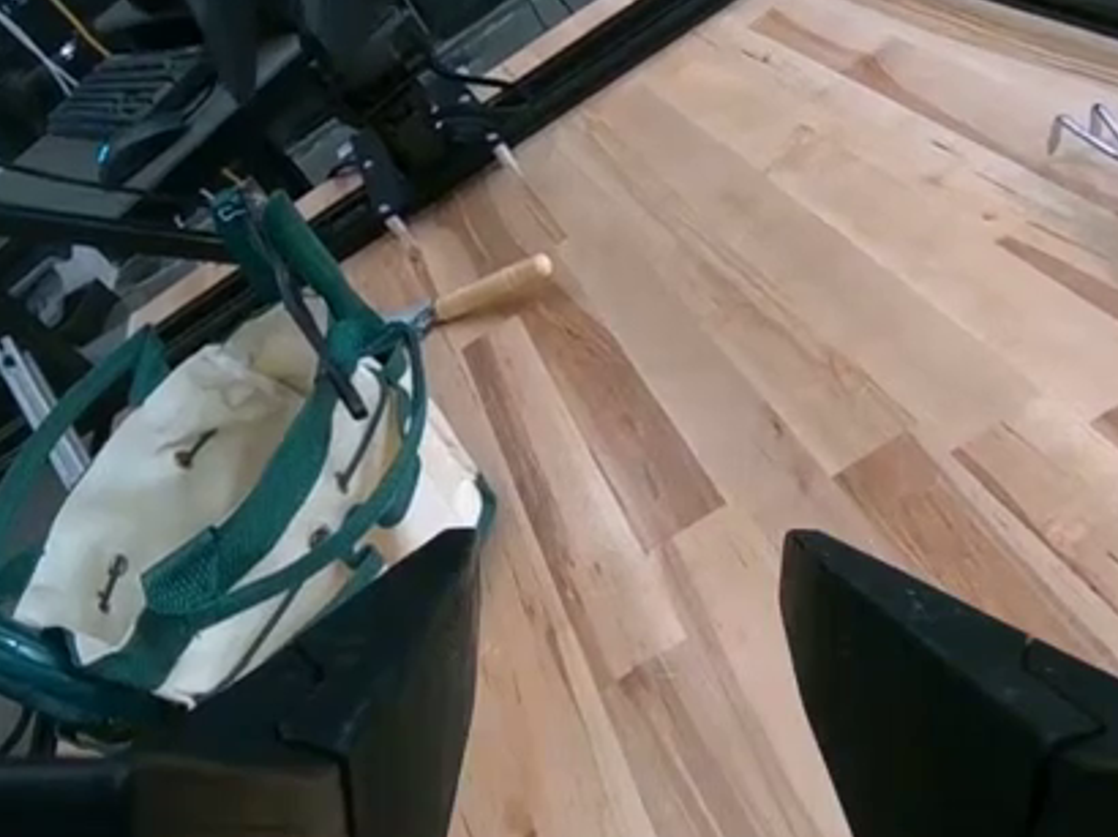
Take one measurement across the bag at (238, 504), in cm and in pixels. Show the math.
Real span: about 16.3 cm
Opposite edges: (101, 680), (384, 319)
Span in pixels = sqrt((384 - 101)^2 + (680 - 319)^2) = 459 px
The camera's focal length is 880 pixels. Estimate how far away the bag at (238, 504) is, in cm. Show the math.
Depth = focal length * real span / span in pixels = 880 * 16.3 / 459 = 31.3 cm
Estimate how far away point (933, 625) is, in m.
0.077
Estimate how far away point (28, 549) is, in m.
0.379
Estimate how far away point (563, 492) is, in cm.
45.5
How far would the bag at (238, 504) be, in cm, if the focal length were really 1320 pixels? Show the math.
Depth = focal length * real span / span in pixels = 1320 * 16.3 / 459 = 46.9 cm
